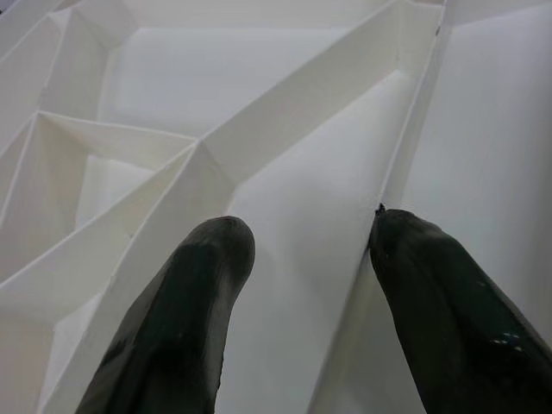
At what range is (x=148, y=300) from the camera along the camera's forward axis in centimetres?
6.4

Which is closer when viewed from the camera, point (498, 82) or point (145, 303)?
point (145, 303)

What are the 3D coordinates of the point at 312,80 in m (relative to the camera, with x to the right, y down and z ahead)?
(0.013, -0.051, 0.144)

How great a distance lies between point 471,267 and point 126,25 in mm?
261

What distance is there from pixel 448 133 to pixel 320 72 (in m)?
0.06

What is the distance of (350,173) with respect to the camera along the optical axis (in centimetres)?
14.4

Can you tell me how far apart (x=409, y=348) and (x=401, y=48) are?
0.413 feet

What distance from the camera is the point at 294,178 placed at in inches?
6.12

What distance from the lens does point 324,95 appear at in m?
0.15

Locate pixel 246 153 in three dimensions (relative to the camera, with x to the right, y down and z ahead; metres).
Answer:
(-0.014, -0.022, 0.149)

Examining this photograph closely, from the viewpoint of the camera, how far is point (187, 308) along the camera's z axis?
0.06 meters

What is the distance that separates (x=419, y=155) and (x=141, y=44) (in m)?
0.21

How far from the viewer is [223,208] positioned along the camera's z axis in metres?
0.15

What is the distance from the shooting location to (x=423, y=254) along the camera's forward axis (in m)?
0.07

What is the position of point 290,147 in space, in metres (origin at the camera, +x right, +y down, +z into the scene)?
(0.005, -0.026, 0.157)

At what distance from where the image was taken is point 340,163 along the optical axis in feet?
0.49

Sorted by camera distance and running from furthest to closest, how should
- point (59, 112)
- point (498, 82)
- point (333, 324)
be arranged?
point (59, 112) → point (498, 82) → point (333, 324)

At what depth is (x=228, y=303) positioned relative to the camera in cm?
7.7

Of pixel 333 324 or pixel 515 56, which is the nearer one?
pixel 333 324

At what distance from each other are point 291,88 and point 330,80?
1.8 cm

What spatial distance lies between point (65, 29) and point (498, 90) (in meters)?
0.24

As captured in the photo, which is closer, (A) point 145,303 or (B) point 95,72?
(A) point 145,303

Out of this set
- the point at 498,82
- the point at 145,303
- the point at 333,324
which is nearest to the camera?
the point at 145,303
